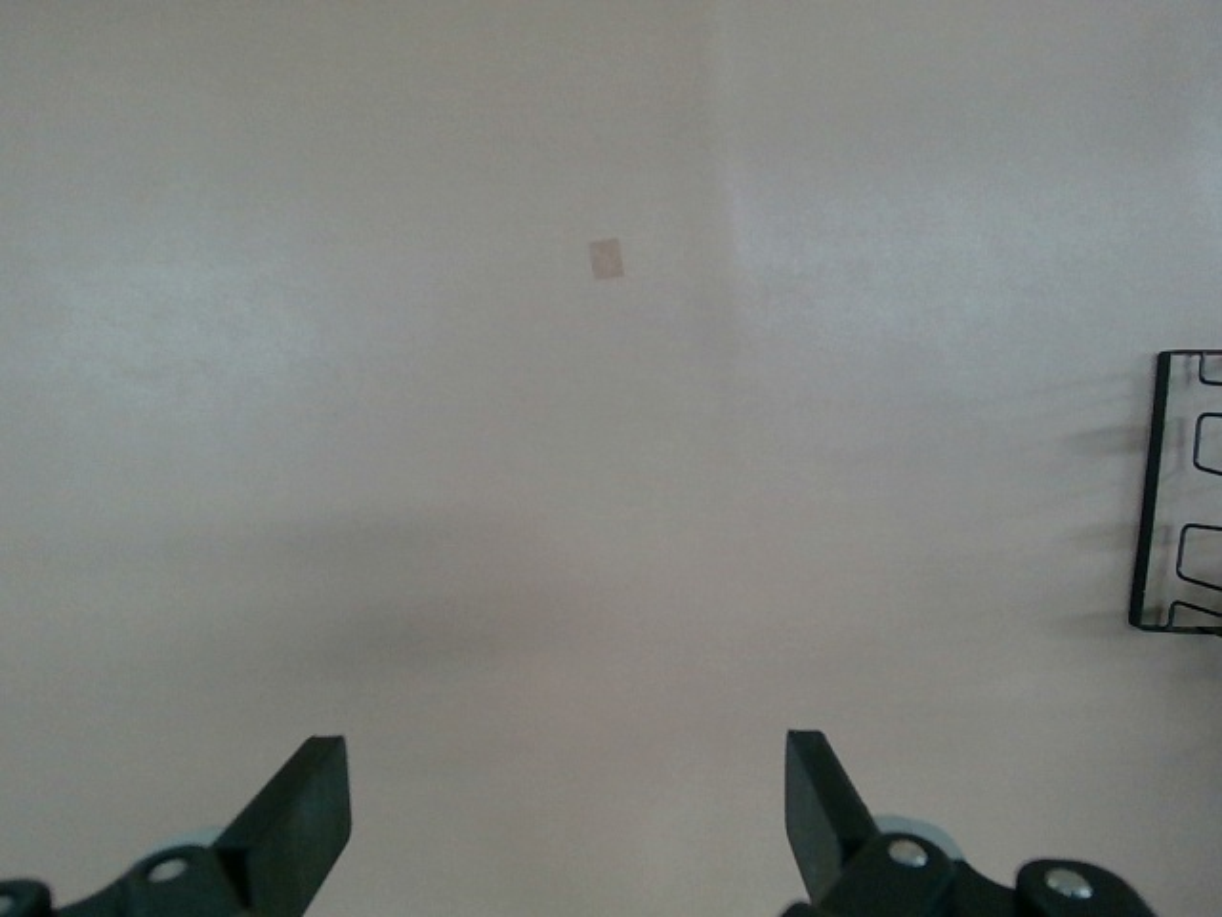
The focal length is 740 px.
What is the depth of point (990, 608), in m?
0.60
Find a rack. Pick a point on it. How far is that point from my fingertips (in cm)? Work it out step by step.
Where the fingertips would meet: at (570, 746), depth ≈ 16.4 cm
Rack: at (1177, 572), depth ≈ 59.5 cm
Forward = object depth - fingertip depth = 59.5 - 16.4 = 43.1 cm
Right of the fingertips ≈ 46.5 cm
Down from the fingertips ≈ 2.3 cm
Straight-line distance = sqrt(forward^2 + right^2 + down^2) = sqrt(43.1^2 + 46.5^2 + 2.3^2) = 63.4 cm
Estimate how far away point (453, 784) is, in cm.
63.4
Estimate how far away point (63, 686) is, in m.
0.63
